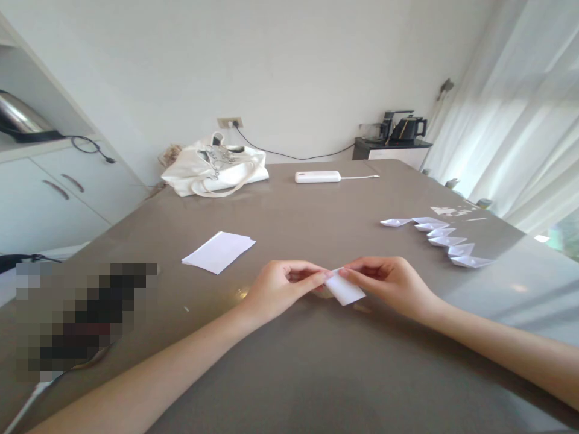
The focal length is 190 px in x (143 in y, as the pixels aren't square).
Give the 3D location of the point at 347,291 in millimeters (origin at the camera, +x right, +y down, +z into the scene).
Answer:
(70, 119, 225)

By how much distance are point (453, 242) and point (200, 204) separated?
63.8 cm

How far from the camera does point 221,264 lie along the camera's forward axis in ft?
1.11

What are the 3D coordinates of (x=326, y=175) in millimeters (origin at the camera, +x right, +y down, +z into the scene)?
(124, -183, 629)

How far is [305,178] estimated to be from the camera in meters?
0.63

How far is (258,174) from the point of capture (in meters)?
0.64

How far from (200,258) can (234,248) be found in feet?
0.20

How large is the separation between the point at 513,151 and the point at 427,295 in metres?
1.27

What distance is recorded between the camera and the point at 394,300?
200 millimetres

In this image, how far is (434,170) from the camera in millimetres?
1339

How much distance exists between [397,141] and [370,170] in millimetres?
791

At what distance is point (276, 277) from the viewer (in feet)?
0.74

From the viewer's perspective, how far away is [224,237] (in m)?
0.41

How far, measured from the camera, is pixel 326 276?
23.4 cm

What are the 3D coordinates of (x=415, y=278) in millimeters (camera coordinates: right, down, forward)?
(142, 92, 207)

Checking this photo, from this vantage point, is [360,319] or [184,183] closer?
[360,319]

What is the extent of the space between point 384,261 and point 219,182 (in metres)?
0.54

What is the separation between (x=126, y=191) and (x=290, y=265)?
126.3 centimetres

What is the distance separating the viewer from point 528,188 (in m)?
0.77
